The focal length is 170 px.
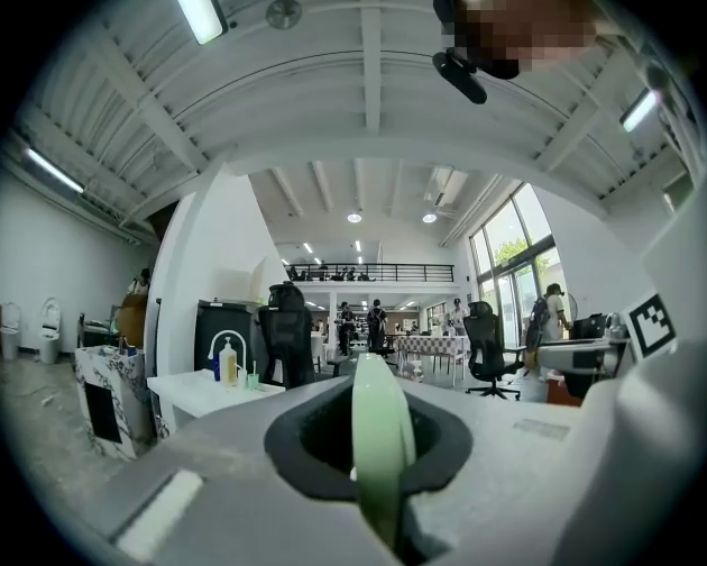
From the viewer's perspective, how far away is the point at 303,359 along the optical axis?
100.8cm

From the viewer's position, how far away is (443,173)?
12.693ft

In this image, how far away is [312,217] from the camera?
675.5 centimetres

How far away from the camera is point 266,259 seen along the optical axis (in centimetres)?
240.4

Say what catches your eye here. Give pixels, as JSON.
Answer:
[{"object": "soap dish", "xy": [380, 460]}]

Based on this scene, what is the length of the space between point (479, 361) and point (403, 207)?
605.5cm

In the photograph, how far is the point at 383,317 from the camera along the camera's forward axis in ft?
12.659

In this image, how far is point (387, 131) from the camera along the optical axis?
1116 millimetres

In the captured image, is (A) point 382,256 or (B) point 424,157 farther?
(A) point 382,256

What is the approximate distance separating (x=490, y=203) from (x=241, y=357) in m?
6.166

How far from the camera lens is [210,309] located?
111.7cm

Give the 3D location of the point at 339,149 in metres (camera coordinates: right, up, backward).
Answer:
(-0.123, 1.120, -1.220)

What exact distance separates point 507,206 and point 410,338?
4.699 metres

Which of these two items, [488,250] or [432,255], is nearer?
[488,250]

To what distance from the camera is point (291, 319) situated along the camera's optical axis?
3.329 feet

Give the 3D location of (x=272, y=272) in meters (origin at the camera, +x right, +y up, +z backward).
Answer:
(-1.252, 0.168, -2.472)

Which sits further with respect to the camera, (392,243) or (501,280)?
(392,243)

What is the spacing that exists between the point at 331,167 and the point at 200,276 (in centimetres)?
531.5
